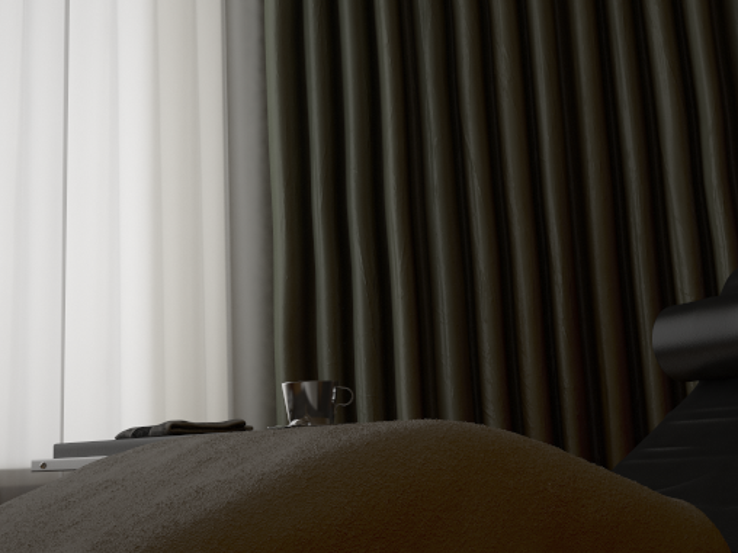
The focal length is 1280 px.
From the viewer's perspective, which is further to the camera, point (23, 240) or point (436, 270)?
point (436, 270)

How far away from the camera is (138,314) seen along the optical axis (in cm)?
308

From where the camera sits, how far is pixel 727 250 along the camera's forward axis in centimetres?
299

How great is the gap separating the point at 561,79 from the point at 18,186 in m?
1.34

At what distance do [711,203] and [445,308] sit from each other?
26.4 inches

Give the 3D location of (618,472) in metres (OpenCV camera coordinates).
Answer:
(0.39, 0.30, 2.08)

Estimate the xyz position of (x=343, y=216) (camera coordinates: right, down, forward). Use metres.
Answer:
(-0.06, -0.15, 3.22)

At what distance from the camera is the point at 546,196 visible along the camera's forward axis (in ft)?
10.1

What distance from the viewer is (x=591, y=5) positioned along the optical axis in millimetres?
3135

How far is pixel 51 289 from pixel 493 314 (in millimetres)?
1018

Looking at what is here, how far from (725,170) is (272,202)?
111cm

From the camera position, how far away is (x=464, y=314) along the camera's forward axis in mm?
3069

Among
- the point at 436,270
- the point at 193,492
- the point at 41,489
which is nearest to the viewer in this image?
the point at 193,492

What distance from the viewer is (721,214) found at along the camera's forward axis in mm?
2996

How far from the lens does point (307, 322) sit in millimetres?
3203

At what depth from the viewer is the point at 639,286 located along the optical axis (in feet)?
10.1

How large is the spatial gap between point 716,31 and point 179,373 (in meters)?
1.55

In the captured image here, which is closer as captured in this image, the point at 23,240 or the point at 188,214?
the point at 23,240

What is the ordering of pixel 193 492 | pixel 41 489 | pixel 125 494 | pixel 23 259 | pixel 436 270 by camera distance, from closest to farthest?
pixel 193 492
pixel 125 494
pixel 41 489
pixel 23 259
pixel 436 270

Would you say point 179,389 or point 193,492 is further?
point 179,389

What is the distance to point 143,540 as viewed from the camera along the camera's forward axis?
109 cm

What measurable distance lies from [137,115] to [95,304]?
0.48m

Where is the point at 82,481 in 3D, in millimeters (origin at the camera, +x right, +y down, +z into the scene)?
(-323, 228, 1483)
